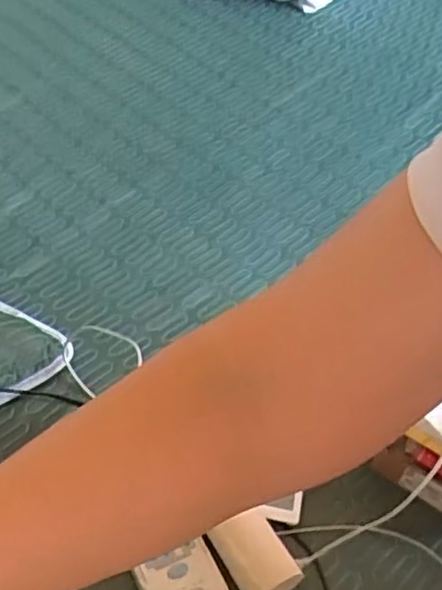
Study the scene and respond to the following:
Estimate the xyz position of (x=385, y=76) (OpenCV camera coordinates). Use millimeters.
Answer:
(326, -432, 1401)

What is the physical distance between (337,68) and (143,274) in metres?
0.708

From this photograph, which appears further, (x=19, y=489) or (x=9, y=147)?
(x=9, y=147)

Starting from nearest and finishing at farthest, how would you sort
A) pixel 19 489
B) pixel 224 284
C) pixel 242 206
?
pixel 19 489 → pixel 224 284 → pixel 242 206

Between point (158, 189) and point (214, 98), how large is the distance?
11.90 inches

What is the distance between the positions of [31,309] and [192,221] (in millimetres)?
298

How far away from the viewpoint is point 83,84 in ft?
4.381

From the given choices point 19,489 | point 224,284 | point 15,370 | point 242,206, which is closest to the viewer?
point 19,489

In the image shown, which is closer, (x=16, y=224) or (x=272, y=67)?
(x=16, y=224)

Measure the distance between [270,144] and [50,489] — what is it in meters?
1.035

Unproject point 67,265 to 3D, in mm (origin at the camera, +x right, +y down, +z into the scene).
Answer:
(-228, -43, 990)

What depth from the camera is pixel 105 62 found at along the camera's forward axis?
4.571 ft

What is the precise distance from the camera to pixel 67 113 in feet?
4.142

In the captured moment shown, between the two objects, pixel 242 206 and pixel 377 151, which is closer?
pixel 242 206

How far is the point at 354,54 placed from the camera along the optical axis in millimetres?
1454

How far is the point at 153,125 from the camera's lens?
1261 mm

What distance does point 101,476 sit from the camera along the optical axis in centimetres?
27.7

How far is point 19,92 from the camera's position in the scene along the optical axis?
127.0 centimetres

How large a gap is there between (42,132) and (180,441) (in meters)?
1.032

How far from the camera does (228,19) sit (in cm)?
145.6

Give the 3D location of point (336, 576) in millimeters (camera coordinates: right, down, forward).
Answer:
(124, 303, 711)

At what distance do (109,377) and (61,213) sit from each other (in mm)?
330

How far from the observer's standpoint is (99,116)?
1.279 metres
